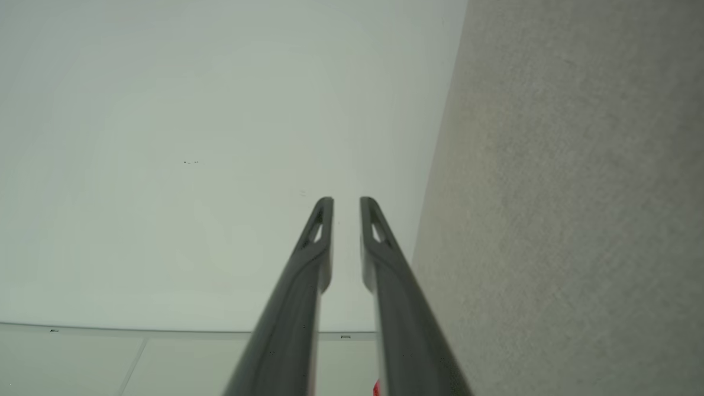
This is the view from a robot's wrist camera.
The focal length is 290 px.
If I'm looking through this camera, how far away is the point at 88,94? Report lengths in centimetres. ~54.9 cm
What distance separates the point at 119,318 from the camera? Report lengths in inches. ~39.3 in
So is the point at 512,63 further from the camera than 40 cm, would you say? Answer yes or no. no
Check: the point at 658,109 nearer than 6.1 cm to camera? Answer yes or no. no
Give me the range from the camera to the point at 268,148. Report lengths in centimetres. ~63.3 cm
